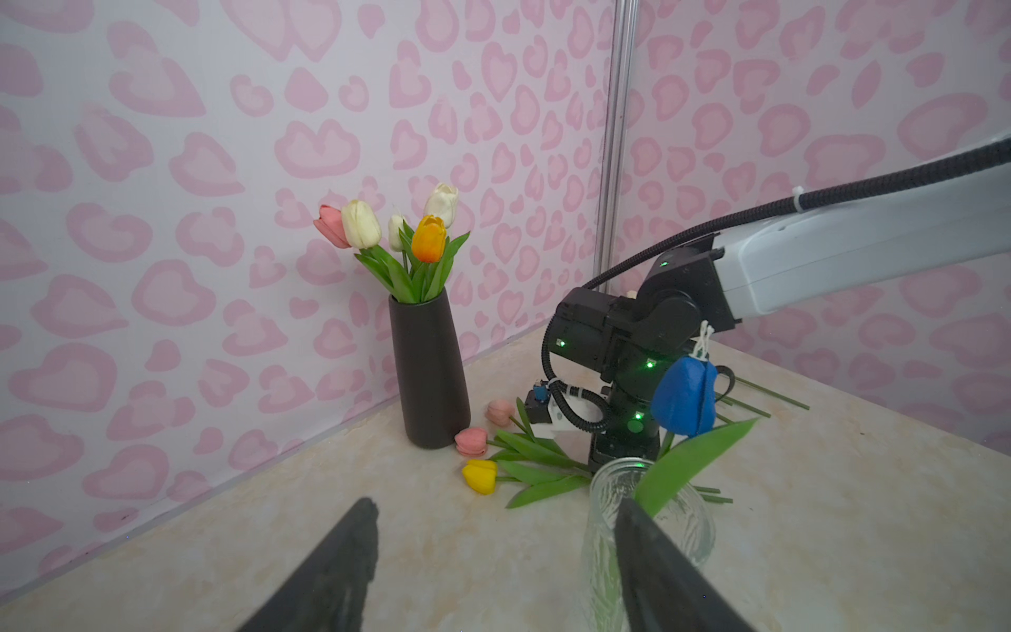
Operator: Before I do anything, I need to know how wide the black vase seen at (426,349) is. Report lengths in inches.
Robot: 3.3 inches
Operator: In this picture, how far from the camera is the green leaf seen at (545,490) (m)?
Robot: 0.434 metres
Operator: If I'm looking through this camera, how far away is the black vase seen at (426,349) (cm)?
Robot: 43.5 centimetres
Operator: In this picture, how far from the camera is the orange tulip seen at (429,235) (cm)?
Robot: 32.9 centimetres
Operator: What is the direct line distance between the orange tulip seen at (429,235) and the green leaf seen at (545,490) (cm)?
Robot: 31.5 centimetres
